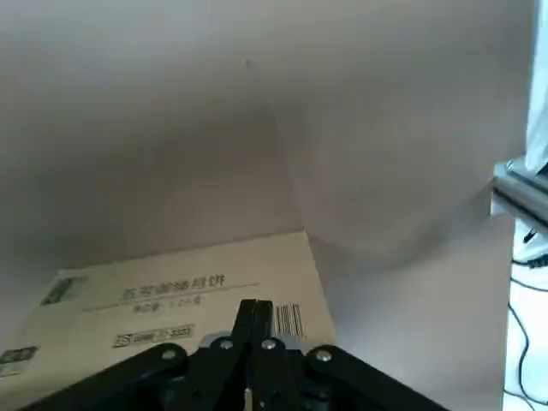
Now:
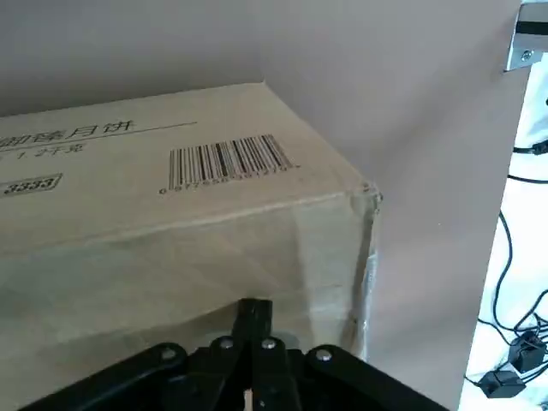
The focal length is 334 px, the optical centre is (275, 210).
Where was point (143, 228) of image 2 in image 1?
hidden
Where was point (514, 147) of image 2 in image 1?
[512, 260]
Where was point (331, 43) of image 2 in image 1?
[351, 209]
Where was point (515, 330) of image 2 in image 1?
[546, 404]
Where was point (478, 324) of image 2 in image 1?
[505, 394]
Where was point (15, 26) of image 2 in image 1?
[168, 218]
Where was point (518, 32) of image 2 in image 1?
[495, 192]
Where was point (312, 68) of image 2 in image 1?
[339, 223]
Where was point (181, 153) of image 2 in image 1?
hidden
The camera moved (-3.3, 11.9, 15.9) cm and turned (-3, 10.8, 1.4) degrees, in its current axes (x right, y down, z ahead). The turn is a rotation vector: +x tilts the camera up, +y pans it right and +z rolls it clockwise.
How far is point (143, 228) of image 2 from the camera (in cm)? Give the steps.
Same point in image 1: hidden, so can't triangulate
Depth: about 12.3 cm
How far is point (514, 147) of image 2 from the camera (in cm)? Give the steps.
Same point in image 1: (512, 260)
Lens distortion: small
Without the rotation = (512, 260) rotated by (3, -10.8, -1.4) degrees = (427, 234)
Parallax in x = 427 - 514 = -87 px
Pixels from centre = 427 - 275 = 152 px
Depth = (focal length * move right - pixels from centre * move ahead) / parallax = (334 * (-3.3) - 152 * 15.9) / (-87) = (-1102.2 - 2416.8) / (-87) = -3519 / (-87) = 40.4 cm
